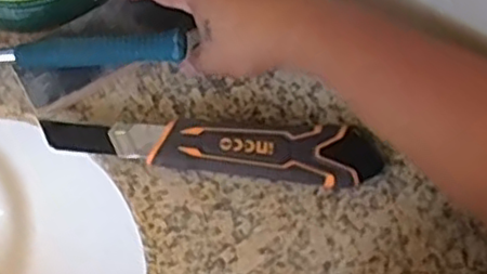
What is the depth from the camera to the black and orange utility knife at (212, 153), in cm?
52.6
